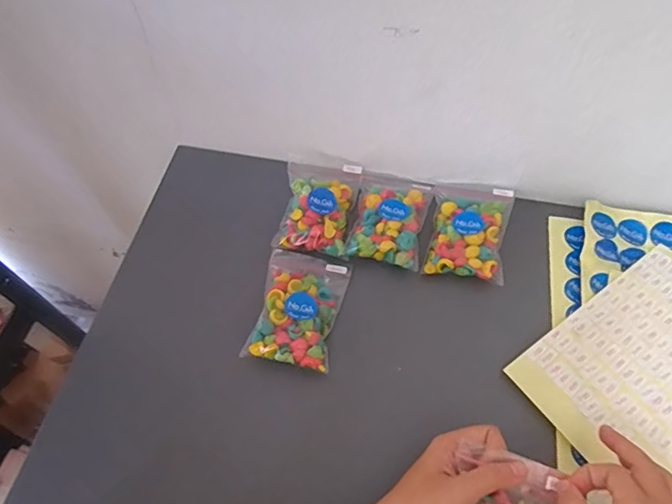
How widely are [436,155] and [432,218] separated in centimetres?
6.3

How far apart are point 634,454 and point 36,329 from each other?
1.23 m

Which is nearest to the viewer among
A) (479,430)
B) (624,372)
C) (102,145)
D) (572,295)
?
(479,430)

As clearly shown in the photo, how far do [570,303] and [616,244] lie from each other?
81mm

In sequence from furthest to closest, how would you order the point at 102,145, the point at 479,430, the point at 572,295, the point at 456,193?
the point at 102,145 → the point at 456,193 → the point at 572,295 → the point at 479,430

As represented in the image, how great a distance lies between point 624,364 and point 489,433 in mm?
150

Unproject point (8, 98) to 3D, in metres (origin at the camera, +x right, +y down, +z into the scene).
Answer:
(-0.451, -0.211, 0.651)

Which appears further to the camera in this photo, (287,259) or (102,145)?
(102,145)

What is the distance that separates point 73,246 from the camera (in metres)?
1.04

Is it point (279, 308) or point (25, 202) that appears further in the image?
point (25, 202)

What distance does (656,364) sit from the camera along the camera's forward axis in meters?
0.41

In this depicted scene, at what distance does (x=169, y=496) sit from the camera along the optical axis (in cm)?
40.3

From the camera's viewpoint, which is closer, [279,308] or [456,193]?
[279,308]

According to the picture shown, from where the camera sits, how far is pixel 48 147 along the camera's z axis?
794 millimetres

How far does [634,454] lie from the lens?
325 mm

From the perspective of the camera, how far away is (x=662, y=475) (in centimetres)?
31.2

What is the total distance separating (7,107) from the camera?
671 mm

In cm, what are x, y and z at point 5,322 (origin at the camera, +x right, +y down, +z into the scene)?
(-46.6, 9.9, 66.7)

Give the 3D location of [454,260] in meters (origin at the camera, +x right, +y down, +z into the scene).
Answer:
(0.111, 0.008, 0.456)

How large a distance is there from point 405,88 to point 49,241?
89.0 centimetres

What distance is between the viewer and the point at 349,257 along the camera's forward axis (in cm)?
46.5

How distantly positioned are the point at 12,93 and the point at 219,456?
1.858 ft

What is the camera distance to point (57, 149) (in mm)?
803
